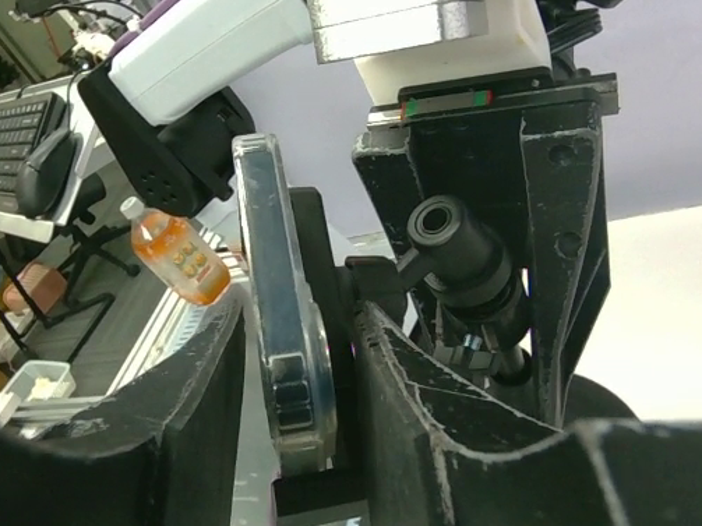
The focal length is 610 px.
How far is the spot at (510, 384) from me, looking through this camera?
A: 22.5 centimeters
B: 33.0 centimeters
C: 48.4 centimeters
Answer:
A: 22.5 centimeters
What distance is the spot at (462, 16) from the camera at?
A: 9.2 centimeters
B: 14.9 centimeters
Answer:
B: 14.9 centimeters
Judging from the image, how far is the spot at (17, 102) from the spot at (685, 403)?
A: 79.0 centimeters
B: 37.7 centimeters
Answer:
A: 79.0 centimeters
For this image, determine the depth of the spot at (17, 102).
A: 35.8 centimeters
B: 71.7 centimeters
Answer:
B: 71.7 centimeters
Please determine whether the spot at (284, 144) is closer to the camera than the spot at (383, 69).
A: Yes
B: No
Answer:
B: No
